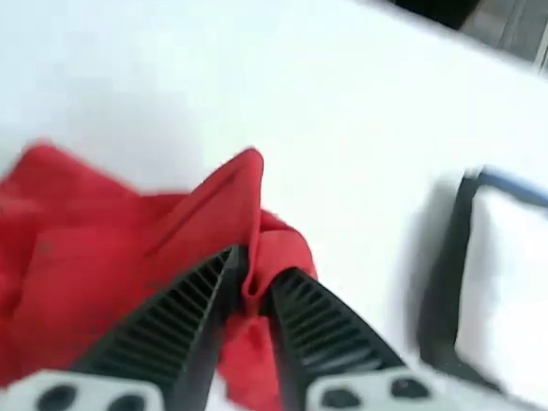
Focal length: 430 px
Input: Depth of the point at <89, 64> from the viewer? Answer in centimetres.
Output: 35.7cm
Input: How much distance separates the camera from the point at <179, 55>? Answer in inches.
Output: 14.5in
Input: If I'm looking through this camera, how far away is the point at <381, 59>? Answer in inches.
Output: 15.1in
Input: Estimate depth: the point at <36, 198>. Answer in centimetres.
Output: 28.0cm
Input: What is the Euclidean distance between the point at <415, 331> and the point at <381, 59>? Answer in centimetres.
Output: 23.5cm
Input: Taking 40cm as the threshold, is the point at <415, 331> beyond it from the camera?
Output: No
